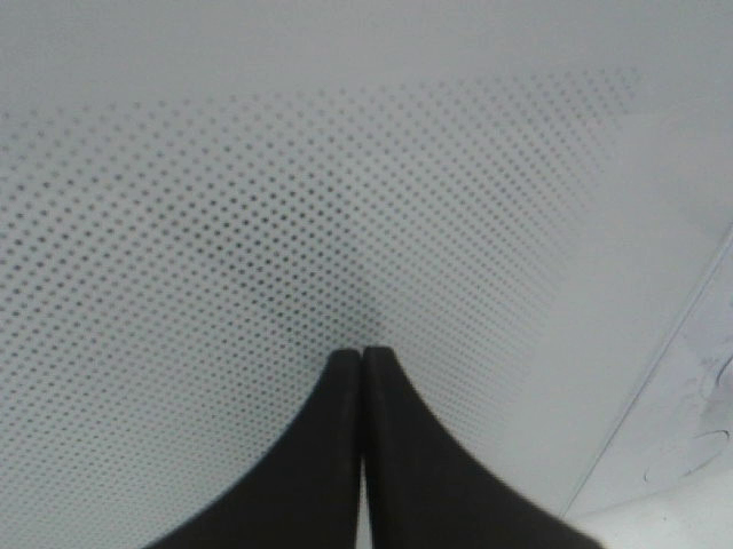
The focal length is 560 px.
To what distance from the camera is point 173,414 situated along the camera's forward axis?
12.3 cm

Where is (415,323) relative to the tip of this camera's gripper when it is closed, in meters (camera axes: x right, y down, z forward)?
(0.012, -0.014, 0.017)

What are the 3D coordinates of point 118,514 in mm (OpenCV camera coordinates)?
(-56, 61, 131)

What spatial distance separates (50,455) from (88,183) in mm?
60

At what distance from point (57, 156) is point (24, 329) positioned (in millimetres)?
34

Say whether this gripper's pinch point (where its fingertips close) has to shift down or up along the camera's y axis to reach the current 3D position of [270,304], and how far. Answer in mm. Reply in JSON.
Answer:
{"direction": "up", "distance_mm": 20}

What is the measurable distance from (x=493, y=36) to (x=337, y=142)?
0.036 m

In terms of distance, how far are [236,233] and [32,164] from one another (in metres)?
0.036

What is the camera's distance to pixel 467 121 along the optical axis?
0.379 ft

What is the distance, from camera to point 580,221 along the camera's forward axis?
0.458 ft

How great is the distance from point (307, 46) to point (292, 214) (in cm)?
3.2

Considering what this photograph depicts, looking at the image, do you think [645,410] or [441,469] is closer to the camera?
[441,469]

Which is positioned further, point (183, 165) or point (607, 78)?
point (607, 78)

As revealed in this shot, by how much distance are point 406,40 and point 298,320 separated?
0.203 feet

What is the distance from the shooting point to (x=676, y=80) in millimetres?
127

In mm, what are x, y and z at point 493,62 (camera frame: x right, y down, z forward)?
(25, -37, 111)

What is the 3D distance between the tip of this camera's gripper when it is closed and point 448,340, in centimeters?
3.3

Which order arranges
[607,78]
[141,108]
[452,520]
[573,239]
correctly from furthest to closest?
1. [573,239]
2. [607,78]
3. [141,108]
4. [452,520]

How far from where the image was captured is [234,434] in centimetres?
13.0

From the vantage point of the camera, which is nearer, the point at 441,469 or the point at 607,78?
the point at 441,469

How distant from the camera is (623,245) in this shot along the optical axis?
14.9 cm

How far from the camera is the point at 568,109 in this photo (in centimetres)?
12.1

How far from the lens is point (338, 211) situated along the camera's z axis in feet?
0.380

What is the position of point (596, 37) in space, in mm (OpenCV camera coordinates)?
(47, -43, 115)

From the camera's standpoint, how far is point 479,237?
0.131 metres

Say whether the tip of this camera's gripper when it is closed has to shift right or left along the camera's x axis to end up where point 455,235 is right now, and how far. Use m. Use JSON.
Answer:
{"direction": "right", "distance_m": 0.021}

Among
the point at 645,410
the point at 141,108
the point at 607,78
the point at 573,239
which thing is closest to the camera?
the point at 141,108
